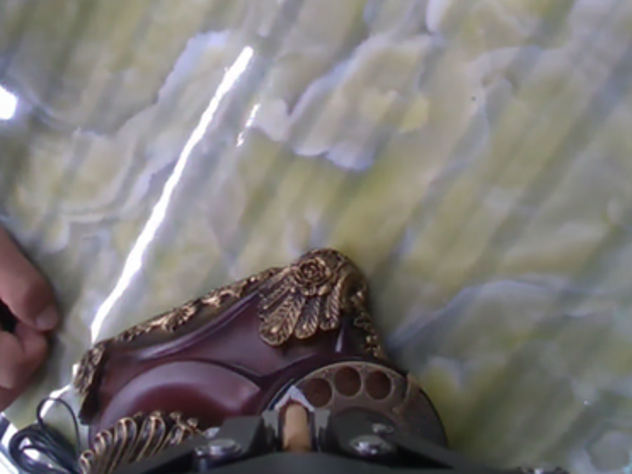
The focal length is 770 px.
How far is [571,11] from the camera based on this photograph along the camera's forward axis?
33.8cm

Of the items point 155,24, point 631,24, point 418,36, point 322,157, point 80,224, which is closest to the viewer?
point 631,24

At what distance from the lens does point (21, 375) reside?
0.462 m

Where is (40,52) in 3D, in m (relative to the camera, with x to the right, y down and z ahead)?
(-0.169, -0.113, 0.468)

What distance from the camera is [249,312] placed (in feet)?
1.205

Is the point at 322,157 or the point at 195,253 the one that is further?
the point at 195,253

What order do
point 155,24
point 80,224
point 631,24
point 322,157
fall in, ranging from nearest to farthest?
point 631,24, point 322,157, point 155,24, point 80,224

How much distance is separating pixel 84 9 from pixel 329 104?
0.169 meters

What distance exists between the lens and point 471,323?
1.218 feet

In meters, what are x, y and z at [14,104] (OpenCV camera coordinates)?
(-0.189, -0.083, 0.480)

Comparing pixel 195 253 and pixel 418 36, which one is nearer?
pixel 418 36

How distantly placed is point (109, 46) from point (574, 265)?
11.18 inches

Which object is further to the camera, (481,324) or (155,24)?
(155,24)

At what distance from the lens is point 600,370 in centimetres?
34.9

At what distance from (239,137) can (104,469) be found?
0.182m

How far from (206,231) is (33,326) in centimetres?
13.2

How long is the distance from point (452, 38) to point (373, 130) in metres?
0.058

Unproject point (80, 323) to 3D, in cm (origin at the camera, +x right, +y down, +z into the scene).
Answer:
(-14.5, 5.3, 47.5)

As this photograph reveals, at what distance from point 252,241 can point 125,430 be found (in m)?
0.126

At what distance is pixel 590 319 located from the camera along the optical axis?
34.8 cm

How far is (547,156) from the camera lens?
34.9 centimetres

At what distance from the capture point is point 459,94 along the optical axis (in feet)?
1.189

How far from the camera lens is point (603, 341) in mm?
347
